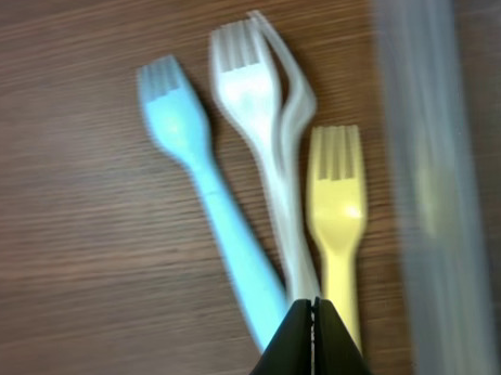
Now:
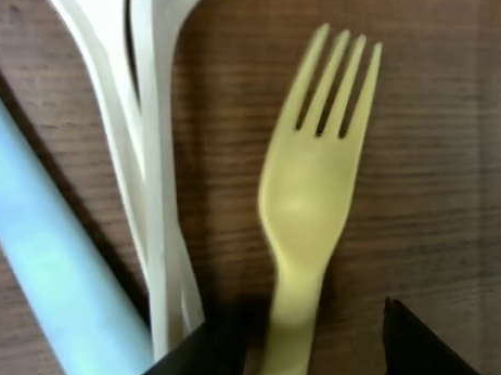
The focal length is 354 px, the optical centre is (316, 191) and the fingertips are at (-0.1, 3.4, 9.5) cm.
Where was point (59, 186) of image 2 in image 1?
[248, 219]
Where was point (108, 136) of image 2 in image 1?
[269, 191]
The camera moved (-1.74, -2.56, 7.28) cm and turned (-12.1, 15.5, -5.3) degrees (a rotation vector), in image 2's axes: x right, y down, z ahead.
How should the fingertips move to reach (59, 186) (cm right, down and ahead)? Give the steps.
Same point in image 1: (248, 219)
Lens distortion: small
With the camera's turn undone = (248, 219) rotated by (12.1, -15.5, 5.3) degrees = (140, 131)
Shift in x = 140 - 59 = 81 px
Pixels from centre = 140 - 316 = -176 px
Depth = (focal length * move right - pixels from centre * move ahead) / shift = (354 * (-1.74) - (-176) * 7.28) / 81 = (-615.96 - (-1281.28)) / 81 = 665.32 / 81 = 8.2 cm
Right of the camera = (x - centre x) * depth / focal length = (59 - 316) * 8.2 / 354 = -6.0 cm
Down from the camera = (y - centre y) * depth / focal length = (186 - 191) * 8.2 / 354 = -0.1 cm
Offset = (right, down, depth) - fingertips = (-6.0, -0.1, 8.2) - (-0.1, 3.4, 9.5) = (-5.9, -3.5, -1.3) cm
Would the fingertips close on that exact spot? no
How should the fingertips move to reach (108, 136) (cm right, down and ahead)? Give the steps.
Same point in image 1: (269, 191)
Lens distortion: small
With the camera's turn undone = (269, 191) rotated by (12.1, -15.5, 5.3) degrees = (166, 102)
Shift in x = 166 - 108 = 58 px
Pixels from centre = 166 - 316 = -150 px
Depth = (focal length * move right - pixels from centre * move ahead) / shift = (354 * (-1.74) - (-150) * 7.28) / 58 = (-615.96 - (-1092)) / 58 = 476.04 / 58 = 8.2 cm
Right of the camera = (x - centre x) * depth / focal length = (108 - 316) * 8.2 / 354 = -4.8 cm
Down from the camera = (y - centre y) * depth / focal length = (136 - 191) * 8.2 / 354 = -1.3 cm
Offset = (right, down, depth) - fingertips = (-4.8, -1.3, 8.2) - (-0.1, 3.4, 9.5) = (-4.7, -4.7, -1.3) cm
Would the fingertips close on that exact spot? no
